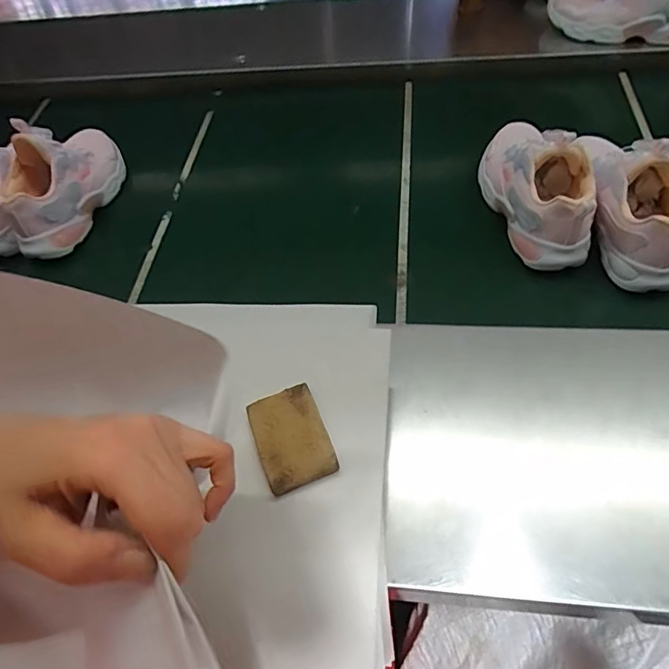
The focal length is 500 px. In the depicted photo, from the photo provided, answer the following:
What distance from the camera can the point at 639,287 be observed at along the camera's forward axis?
508mm

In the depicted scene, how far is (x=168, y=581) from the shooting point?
0.190 m

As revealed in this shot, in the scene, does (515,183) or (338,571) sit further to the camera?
(515,183)

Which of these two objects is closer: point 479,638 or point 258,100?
point 479,638

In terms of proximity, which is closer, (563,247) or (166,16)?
(563,247)

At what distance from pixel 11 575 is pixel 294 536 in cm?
16.8

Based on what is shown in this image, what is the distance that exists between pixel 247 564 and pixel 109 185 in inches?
22.36

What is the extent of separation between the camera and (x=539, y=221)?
0.511 m

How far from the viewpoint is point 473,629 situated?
1.633 feet

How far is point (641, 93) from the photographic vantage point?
763mm

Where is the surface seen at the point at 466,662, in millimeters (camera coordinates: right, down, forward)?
(129, 321, 490)

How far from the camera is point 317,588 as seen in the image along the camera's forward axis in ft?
1.030

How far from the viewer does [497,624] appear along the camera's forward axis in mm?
496

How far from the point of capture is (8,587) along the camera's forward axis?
0.294 metres

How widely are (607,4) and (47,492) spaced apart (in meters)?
0.865

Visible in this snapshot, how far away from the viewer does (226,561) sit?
33.0 cm

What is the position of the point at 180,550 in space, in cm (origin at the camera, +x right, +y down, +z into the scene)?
(-5.8, 8.2, 19.0)

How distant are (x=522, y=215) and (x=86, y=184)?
543mm

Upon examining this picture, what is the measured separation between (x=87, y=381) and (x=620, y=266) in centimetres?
49.6

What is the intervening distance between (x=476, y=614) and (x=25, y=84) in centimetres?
104.9

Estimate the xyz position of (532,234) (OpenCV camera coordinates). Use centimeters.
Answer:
(20.9, -10.6, 52.7)

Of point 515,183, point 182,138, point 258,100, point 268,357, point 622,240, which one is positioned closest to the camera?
point 268,357

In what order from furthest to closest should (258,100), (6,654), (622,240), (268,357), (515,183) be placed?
(258,100), (515,183), (622,240), (268,357), (6,654)
